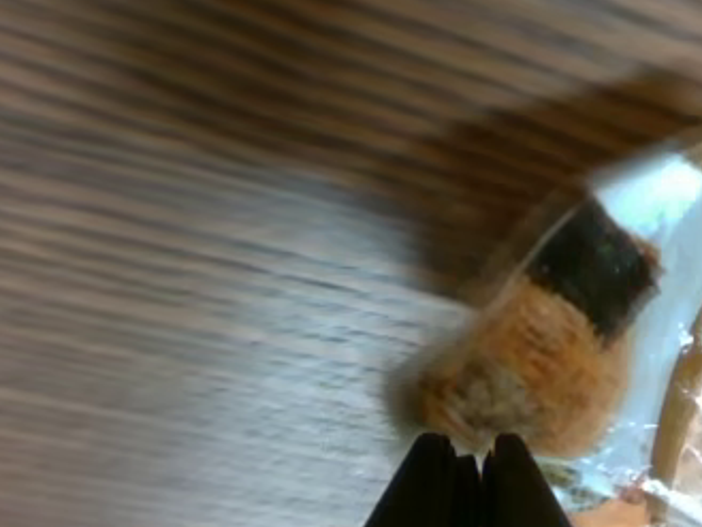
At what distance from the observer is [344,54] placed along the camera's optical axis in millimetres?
97

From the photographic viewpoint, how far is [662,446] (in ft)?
0.400

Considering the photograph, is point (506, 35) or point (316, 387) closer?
point (506, 35)

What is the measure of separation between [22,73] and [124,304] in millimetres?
38

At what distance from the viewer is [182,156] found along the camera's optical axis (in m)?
0.107

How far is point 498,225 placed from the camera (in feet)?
0.356

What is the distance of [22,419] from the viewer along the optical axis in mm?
133

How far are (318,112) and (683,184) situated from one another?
57 millimetres

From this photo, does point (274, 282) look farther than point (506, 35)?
Yes

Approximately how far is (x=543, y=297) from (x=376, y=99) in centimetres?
4.2

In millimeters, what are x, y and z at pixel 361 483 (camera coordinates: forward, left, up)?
(137, -3, -42)

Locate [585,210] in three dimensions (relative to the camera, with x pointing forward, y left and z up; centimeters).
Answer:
(10.5, -3.7, 0.8)

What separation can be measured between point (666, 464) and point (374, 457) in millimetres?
55

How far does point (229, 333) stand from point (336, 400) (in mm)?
22

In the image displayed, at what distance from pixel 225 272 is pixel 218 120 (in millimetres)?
25

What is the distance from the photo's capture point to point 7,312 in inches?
4.80

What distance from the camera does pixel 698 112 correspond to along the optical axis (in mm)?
97

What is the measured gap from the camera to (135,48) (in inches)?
3.92

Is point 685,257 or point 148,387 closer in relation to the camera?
point 685,257

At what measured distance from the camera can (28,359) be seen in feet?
0.414

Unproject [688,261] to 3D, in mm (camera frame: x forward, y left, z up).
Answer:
(106, -55, 0)
